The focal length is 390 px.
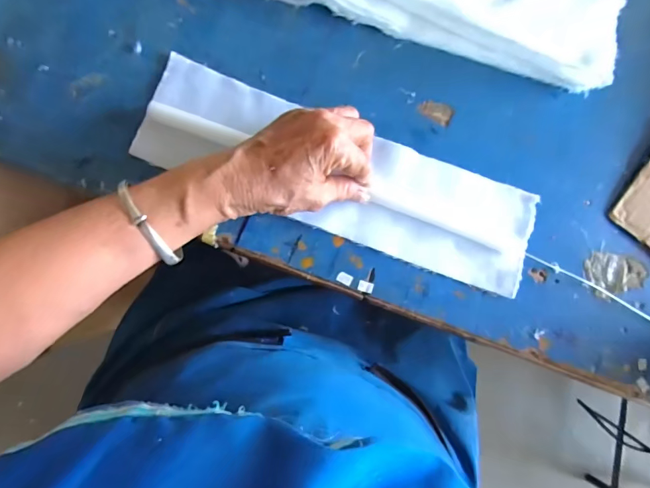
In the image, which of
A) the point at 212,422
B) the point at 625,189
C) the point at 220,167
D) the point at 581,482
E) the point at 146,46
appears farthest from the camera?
the point at 581,482

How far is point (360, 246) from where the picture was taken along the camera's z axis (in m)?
0.320

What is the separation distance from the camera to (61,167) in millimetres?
301

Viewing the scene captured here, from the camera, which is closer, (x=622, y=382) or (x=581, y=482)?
(x=622, y=382)

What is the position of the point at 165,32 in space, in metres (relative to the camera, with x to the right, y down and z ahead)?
(-0.132, -0.176, 0.320)

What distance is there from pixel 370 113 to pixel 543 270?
0.204 metres

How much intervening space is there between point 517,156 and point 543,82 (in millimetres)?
72

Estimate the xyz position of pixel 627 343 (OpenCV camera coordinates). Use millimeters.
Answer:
(264, 87, 336)

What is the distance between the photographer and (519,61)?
1.094 feet

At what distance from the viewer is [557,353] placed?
1.080 ft

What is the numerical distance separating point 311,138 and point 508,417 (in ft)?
3.165

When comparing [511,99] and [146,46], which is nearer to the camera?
[146,46]

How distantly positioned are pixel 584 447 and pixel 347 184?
110.9 centimetres

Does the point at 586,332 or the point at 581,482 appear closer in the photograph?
the point at 586,332

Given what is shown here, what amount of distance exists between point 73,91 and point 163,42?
0.267ft

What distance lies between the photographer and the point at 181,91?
1.034 ft

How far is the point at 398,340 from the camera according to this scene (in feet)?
1.439

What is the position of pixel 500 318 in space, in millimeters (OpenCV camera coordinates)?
(150, 63, 328)

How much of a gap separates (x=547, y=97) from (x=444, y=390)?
1.001ft

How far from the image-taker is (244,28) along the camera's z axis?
32.9 cm

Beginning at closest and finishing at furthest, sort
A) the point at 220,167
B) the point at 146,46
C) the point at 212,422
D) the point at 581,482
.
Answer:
the point at 212,422 < the point at 220,167 < the point at 146,46 < the point at 581,482

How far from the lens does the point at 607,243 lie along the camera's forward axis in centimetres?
34.4

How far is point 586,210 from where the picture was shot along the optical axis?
347mm
